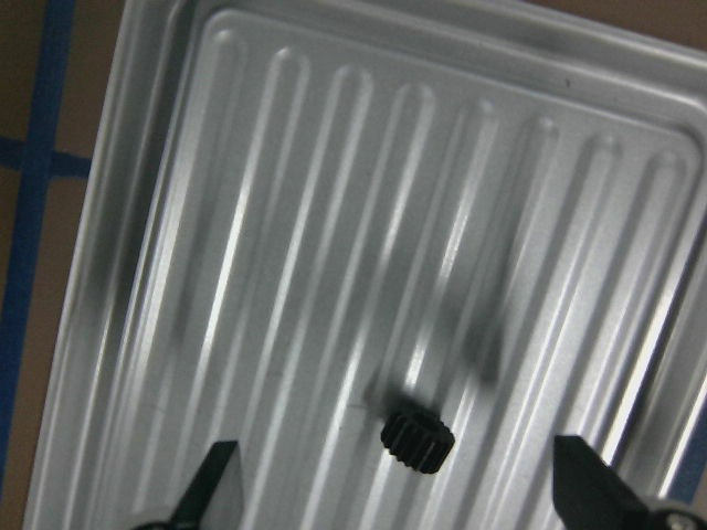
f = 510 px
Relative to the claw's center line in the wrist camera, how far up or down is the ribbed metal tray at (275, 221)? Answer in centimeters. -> 7.1cm up
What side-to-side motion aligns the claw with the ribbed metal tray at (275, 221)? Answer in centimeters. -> 3.8cm left
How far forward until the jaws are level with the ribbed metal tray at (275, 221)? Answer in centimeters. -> roughly 1.5cm
